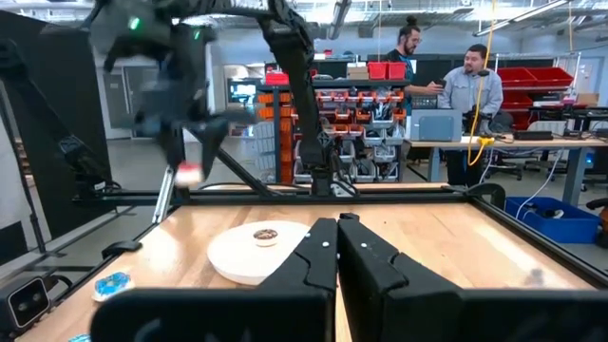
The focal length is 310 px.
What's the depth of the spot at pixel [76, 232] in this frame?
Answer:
The depth is 2.45m.
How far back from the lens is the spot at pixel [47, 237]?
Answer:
The spot at pixel [47, 237] sits about 2.18m away.
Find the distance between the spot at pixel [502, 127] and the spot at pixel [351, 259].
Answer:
Close to 2.62m.
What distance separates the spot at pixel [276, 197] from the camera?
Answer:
Its depth is about 0.78m.
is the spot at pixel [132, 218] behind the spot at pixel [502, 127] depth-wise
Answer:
yes
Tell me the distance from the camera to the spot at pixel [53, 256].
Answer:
Maybe 2.06m.
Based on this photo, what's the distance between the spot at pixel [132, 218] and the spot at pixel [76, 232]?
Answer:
That's roughly 0.41m.
